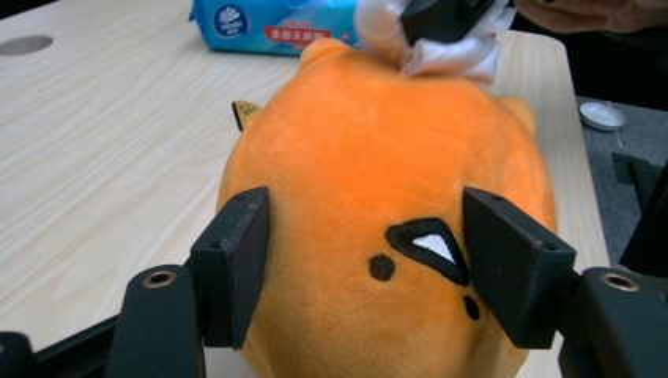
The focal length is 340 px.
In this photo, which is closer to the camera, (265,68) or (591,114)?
(265,68)

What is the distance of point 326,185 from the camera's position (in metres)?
0.088

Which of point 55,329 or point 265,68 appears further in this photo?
point 265,68

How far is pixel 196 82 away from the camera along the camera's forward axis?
296 millimetres

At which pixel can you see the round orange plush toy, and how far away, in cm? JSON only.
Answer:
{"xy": [378, 213], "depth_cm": 8.4}

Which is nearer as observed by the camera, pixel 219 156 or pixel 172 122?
pixel 219 156

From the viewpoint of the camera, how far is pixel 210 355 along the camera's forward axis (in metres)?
0.141

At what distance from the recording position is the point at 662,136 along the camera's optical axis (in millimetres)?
1342

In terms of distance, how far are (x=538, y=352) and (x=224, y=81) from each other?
0.289 meters

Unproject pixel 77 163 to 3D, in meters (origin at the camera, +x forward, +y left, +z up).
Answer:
(0.223, 0.168, 0.017)

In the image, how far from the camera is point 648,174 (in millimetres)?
1189

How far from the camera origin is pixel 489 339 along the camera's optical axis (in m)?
0.081

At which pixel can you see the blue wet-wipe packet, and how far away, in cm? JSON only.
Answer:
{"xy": [268, 22], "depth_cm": 30.6}

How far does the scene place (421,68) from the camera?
0.359 feet

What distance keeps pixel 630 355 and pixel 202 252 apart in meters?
0.070

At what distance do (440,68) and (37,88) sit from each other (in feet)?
1.093

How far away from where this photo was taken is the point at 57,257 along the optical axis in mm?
174

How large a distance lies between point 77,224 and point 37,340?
6.5cm

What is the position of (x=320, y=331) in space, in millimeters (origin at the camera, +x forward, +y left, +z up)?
(77, 3, -32)
